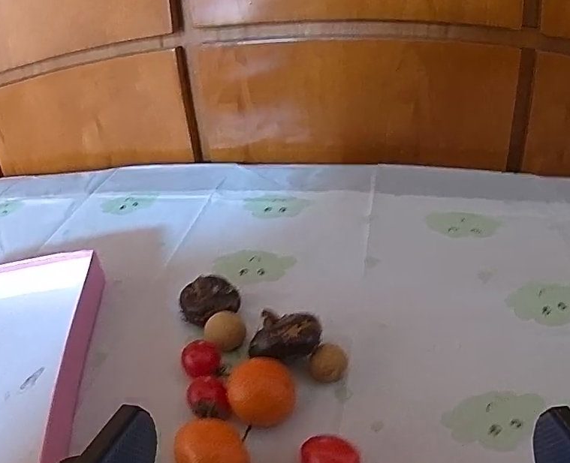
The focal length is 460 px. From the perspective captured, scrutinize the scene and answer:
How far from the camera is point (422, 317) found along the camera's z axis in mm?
313

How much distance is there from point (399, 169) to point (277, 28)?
0.209 meters

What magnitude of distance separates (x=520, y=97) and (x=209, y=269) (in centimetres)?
37.7

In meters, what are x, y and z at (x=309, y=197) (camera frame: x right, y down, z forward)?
(0.025, -0.034, 0.466)

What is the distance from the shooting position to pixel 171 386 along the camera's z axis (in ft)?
0.927

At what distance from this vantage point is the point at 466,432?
9.07 inches

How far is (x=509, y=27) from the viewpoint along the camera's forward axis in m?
0.412

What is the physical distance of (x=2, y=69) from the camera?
560 millimetres

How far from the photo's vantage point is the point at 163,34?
508 millimetres

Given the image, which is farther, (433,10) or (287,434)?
(433,10)

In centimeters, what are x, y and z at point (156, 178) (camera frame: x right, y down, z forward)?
(-15.5, -6.5, 54.0)

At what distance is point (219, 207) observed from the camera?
0.464m

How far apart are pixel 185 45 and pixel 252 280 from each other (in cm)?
31.5

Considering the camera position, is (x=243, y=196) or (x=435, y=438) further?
(x=243, y=196)

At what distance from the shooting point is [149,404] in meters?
0.270

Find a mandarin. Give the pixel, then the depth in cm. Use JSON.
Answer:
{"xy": [209, 458], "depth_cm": 20.4}

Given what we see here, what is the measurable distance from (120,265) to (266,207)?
15.3 centimetres
